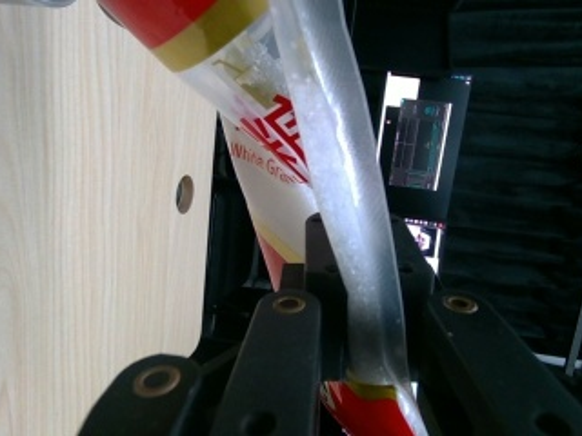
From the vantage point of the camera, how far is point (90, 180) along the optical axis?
1.105ft

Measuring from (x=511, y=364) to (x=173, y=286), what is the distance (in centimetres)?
50.0

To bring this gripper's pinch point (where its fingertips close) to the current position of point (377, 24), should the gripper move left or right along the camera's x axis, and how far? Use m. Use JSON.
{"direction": "right", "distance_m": 0.352}

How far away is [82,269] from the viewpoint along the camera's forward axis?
34.5cm

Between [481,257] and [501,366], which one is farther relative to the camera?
[481,257]

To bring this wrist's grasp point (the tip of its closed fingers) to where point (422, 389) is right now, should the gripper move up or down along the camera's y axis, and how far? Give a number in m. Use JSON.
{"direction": "down", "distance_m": 0.026}

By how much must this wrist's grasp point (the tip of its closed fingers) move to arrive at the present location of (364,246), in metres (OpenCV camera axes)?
(-0.003, -0.001, -0.038)

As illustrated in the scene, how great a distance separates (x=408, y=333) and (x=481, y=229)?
6.968ft

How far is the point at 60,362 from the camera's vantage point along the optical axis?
33.3 centimetres

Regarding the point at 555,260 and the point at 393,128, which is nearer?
the point at 393,128

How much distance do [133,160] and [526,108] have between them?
6.547 feet

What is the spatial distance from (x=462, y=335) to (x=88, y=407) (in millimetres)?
412

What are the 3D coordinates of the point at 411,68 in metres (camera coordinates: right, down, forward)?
(0.508, -0.629, 1.620)

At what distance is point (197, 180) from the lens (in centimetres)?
54.4

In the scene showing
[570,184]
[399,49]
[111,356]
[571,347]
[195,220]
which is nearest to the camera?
[111,356]

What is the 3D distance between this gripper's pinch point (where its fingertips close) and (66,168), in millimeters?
275

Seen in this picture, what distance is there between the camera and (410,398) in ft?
0.257

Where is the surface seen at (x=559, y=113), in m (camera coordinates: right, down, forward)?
(1.294, -0.505, 1.809)

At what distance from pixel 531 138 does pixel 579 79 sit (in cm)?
33.8

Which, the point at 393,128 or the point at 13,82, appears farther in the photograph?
the point at 393,128

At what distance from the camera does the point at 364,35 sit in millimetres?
1651

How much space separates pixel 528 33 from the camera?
5.822 ft

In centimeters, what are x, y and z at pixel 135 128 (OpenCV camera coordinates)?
(-14.7, -8.6, 38.7)

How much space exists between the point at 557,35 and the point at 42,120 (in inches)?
86.47

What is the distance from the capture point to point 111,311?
39.3cm

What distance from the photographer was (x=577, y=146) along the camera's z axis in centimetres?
181.5

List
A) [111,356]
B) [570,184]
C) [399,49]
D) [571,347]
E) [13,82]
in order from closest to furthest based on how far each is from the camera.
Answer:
[13,82]
[111,356]
[399,49]
[570,184]
[571,347]
